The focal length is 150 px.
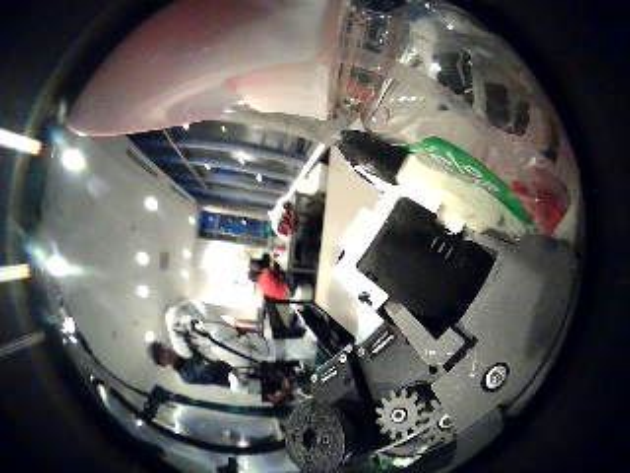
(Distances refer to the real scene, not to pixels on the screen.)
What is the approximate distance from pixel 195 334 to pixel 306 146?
362.3 cm

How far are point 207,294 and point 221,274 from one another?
104.6cm

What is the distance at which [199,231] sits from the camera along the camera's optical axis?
584.5 cm

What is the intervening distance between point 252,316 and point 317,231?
5295mm

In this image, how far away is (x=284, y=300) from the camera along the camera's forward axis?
4.869ft

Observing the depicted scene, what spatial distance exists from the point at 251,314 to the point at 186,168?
19.652ft

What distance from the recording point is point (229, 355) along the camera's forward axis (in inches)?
14.26

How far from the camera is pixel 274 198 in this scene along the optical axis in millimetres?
5545

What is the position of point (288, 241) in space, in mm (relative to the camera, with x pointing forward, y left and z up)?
(1773, 300, -94)

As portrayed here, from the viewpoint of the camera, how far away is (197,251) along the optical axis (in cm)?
547.4

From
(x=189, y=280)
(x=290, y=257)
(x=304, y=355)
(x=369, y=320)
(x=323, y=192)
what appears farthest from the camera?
(x=189, y=280)

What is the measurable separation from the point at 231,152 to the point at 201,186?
251.2 cm

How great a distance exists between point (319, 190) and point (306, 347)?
6.204 feet

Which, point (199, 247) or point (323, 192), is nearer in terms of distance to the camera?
point (323, 192)

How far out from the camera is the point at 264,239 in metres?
6.755

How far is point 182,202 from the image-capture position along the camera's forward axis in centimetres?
431.1

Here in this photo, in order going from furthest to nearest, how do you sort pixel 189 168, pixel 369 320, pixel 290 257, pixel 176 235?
pixel 176 235, pixel 189 168, pixel 290 257, pixel 369 320

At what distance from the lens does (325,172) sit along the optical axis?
6.974 ft

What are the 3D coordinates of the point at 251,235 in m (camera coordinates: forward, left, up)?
(6.613, 2.891, -0.090)

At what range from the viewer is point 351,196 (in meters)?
0.619

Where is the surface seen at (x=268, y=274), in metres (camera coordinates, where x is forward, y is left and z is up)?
(2.255, 0.704, -0.651)

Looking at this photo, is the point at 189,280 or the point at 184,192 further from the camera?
the point at 189,280

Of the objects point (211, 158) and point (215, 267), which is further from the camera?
point (215, 267)
